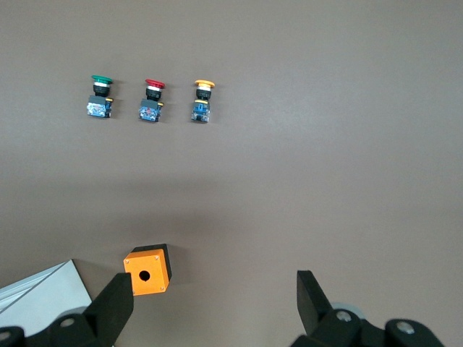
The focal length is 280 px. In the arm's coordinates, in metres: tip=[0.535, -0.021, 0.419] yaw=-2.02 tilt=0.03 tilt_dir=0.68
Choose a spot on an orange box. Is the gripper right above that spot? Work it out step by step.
Orange box: pixel (147, 263)
Where the gripper would land: (231, 182)
Gap right in the picture: about -0.164 m
Gap up in the picture: about -0.150 m
Picture right, in the arm's axes = (cos(yaw), sin(yaw)) = (cos(-2.02), sin(-2.02)) = (-0.434, -0.901)
Picture up, in the arm's axes = (-sin(yaw), cos(yaw)) = (0.901, -0.434)
Move = gap right * picture right + gap up * picture up = -0.164 * (-0.434, -0.901) + (-0.150) * (0.901, -0.434) = (-0.064, 0.213) m
New position = tip + move = (0.535, -0.021) + (-0.064, 0.213) = (0.471, 0.192) m
Distance to move = sqrt((-0.064)^2 + 0.213^2) = 0.222 m
Lined up (within 0.02 m)? 0.222 >= 0.02, so no
